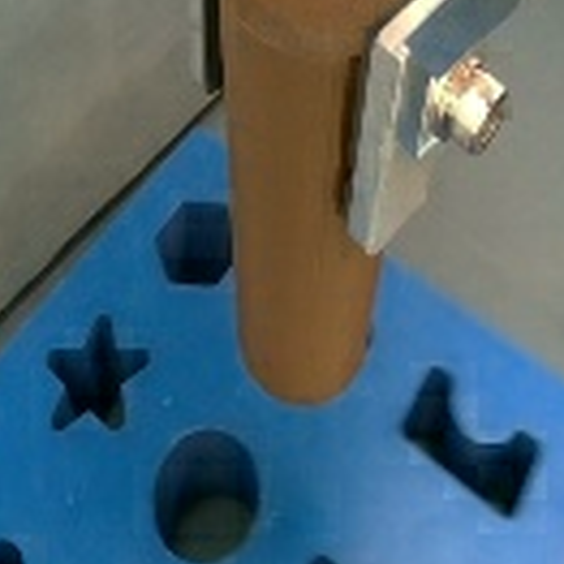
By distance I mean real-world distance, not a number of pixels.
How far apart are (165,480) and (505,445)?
0.140m

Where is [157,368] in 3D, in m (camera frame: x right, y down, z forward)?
(-0.055, 0.028, 0.294)

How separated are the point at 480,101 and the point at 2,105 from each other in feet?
1.030

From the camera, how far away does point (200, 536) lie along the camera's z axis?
0.303m

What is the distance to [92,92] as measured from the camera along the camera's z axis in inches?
15.33

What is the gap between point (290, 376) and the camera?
19.0cm

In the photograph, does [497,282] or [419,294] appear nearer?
[419,294]

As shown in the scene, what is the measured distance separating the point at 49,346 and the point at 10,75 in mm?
132

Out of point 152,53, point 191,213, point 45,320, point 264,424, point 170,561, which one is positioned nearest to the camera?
point 170,561

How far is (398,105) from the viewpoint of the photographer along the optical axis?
0.376ft

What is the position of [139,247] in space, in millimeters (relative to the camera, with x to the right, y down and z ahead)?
(-69, -13, 325)

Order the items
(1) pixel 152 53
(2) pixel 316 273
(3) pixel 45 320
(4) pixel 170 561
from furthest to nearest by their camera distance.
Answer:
1. (1) pixel 152 53
2. (3) pixel 45 320
3. (4) pixel 170 561
4. (2) pixel 316 273

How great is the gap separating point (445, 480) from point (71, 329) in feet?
0.555

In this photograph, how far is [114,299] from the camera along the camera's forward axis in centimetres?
31.1

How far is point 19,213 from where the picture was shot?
0.366 metres

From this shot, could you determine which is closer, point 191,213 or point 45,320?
point 45,320

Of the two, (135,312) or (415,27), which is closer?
(415,27)

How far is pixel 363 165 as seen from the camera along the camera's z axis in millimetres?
128

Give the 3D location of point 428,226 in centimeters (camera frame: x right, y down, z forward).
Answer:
(8.5, -2.4, 39.4)

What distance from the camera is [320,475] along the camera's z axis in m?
0.270

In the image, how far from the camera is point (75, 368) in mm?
305

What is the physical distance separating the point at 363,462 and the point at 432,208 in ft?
0.539

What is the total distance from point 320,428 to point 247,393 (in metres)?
0.033
